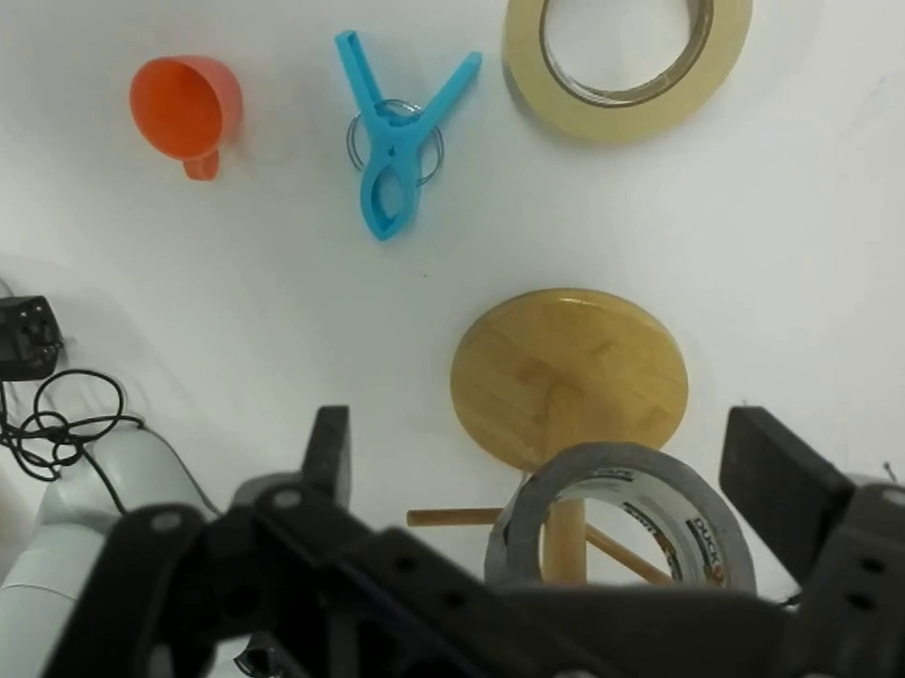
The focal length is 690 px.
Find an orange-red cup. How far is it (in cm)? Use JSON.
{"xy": [185, 92], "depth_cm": 41.0}
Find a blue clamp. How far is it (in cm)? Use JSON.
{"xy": [399, 133], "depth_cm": 39.5}
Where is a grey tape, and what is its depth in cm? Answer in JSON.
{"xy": [620, 474], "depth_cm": 29.9}
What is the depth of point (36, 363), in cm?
54.4
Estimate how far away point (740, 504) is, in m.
0.151
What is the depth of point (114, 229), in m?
0.503
